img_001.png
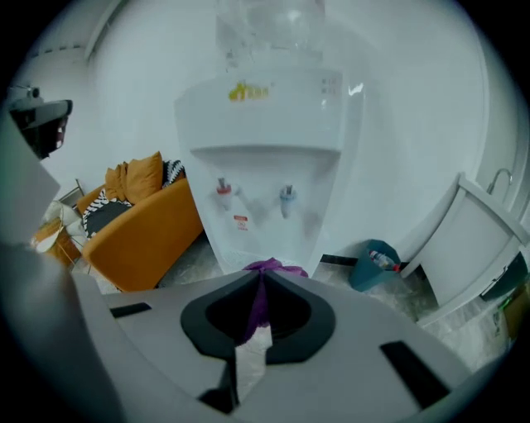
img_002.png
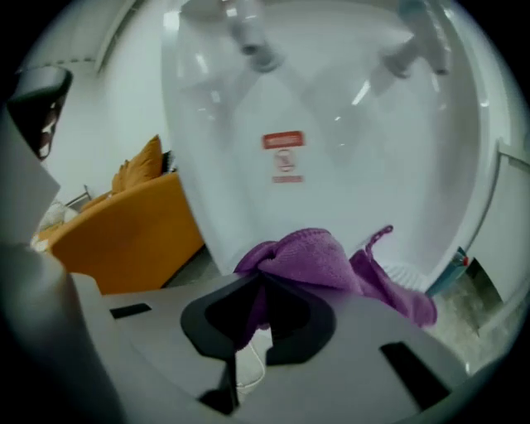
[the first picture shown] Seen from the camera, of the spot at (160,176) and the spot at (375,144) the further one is the spot at (160,176).
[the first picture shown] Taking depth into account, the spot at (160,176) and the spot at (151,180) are 6.3 centimeters apart.
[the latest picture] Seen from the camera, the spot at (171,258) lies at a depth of 44.4 centimeters.
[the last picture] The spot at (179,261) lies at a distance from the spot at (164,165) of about 47.4 centimeters.
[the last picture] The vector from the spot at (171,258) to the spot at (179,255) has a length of 4.2 centimeters.
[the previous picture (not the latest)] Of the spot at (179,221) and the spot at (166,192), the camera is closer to the spot at (166,192).
